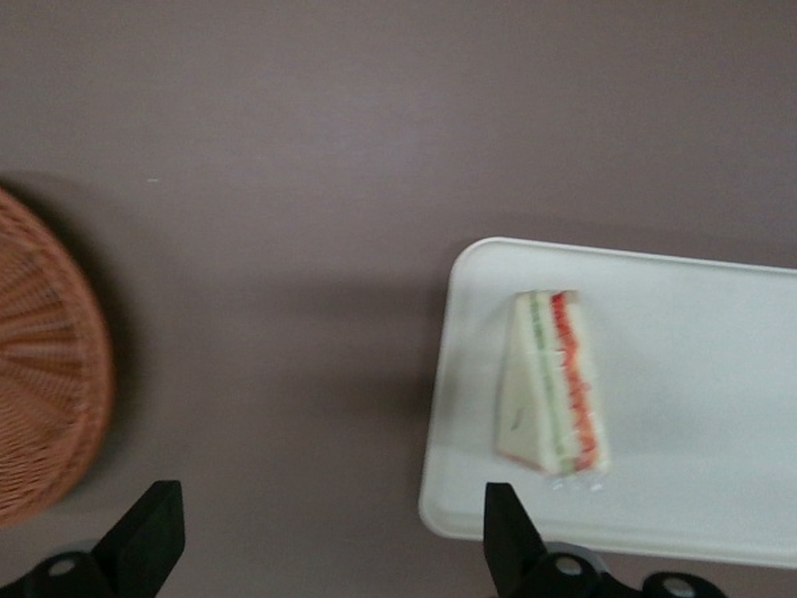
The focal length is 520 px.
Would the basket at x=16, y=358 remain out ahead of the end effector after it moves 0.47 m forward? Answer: Nope.
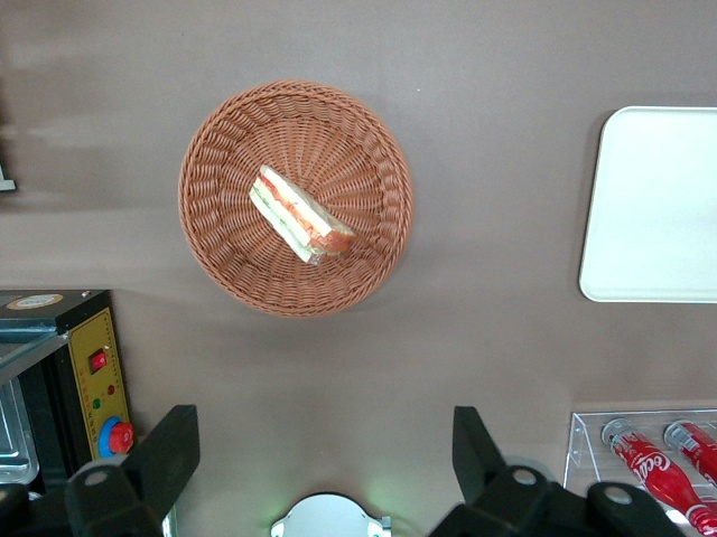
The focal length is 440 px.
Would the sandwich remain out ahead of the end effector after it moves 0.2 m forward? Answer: Yep.
